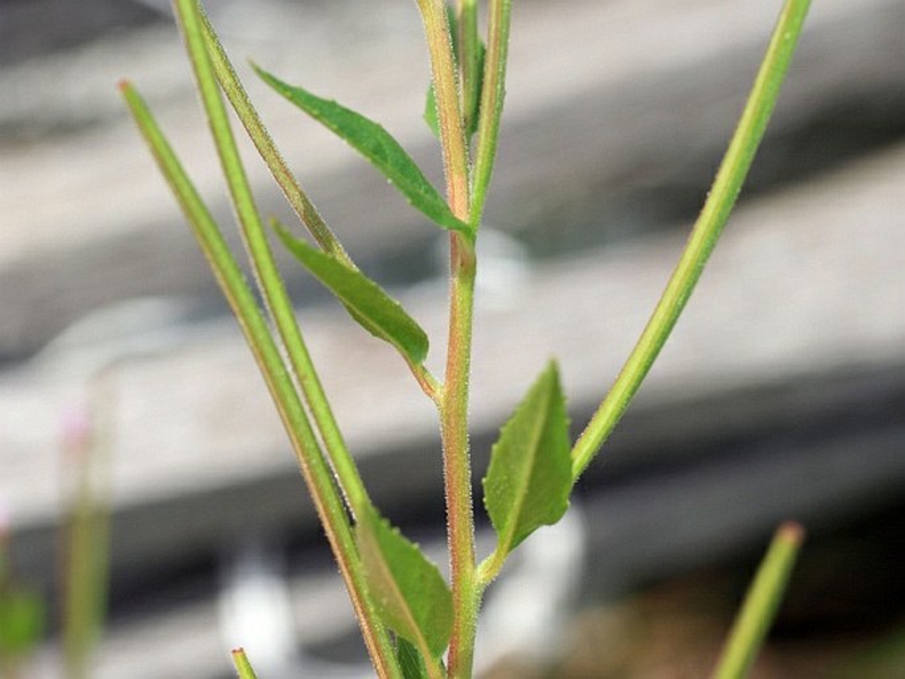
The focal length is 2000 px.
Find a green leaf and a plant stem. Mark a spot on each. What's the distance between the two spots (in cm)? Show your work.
Green leaf: pixel (374, 151), depth ≈ 15.9 cm
Plant stem: pixel (460, 456), depth ≈ 16.1 cm
Difference across the image ≈ 2.5 cm
Depth difference = 16.1 - 15.9 = 0.2 cm
Straight-line distance = √(difference across the image² + depth difference²) = √(2.5² + 0.2²) = 2.5 cm
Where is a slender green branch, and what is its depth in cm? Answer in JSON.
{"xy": [267, 145], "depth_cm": 16.4}
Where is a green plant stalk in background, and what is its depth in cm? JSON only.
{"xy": [760, 604], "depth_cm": 18.6}
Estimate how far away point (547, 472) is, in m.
0.154
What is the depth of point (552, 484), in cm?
15.5
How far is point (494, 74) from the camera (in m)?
0.165
